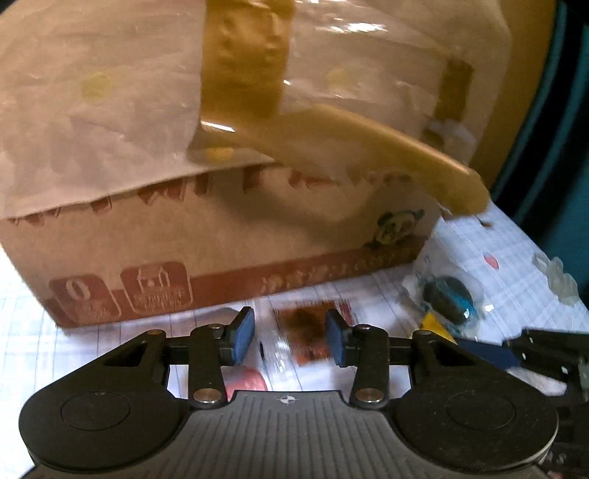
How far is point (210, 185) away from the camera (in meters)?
0.10

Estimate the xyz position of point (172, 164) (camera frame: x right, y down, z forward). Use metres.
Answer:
(-0.041, -0.030, 0.089)

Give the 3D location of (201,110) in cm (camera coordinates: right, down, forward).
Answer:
(-2.8, -4.5, 8.0)

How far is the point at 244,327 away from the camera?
4.60 inches

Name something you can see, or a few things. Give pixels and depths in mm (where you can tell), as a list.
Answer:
- brown-red clear snack packet (303, 331)
- cardboard box (220, 235): 125 mm

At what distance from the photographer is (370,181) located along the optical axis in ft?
0.45

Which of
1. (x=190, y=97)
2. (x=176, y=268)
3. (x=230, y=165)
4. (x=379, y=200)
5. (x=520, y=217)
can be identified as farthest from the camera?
(x=520, y=217)

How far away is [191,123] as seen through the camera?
0.267 feet

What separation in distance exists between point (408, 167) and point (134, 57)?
0.297ft

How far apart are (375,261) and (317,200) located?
0.09 m

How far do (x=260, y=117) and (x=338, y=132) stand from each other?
0.03m

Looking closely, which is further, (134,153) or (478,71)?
(478,71)

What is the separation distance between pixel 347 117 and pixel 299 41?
35 millimetres

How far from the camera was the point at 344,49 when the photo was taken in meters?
0.08

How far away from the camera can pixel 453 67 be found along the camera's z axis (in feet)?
0.31

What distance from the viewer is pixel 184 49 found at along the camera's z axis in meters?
0.06

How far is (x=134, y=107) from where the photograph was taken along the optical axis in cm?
6.9

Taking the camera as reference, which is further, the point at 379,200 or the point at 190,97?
the point at 379,200
